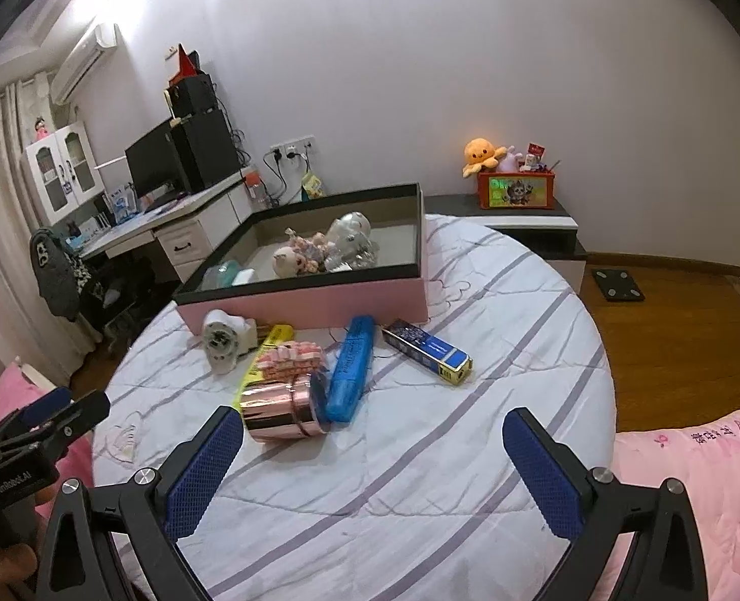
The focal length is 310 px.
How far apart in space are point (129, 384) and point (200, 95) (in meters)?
1.396

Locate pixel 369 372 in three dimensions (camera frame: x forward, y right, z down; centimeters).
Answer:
(23.6, 0.0, 5.5)

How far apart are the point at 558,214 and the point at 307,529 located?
4.252ft

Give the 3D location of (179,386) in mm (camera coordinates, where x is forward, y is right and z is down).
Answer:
(262, -192, 83)

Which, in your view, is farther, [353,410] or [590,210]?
[590,210]

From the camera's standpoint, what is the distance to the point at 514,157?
3.461 feet

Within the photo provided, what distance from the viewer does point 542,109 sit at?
1026mm

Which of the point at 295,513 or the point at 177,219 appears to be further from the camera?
the point at 177,219

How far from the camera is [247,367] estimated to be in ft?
0.881

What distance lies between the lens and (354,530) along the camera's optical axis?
0.140 metres

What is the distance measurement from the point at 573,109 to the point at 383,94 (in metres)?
0.860

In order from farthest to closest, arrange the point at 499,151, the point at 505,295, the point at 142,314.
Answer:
the point at 142,314 > the point at 499,151 > the point at 505,295

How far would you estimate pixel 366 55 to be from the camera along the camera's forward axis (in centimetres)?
104.5

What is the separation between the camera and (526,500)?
131 mm

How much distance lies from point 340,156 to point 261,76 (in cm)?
59.1

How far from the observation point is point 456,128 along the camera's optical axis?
1188mm

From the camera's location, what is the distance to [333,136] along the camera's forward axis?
4.302 feet

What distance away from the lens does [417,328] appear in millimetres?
249

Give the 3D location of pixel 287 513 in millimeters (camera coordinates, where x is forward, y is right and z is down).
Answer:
(153, -51, 129)

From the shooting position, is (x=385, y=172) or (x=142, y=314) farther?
(x=142, y=314)

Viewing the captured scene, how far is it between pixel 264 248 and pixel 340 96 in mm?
1097

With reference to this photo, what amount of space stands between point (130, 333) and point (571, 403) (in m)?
2.295

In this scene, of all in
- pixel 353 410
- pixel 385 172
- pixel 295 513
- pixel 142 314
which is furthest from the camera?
pixel 142 314
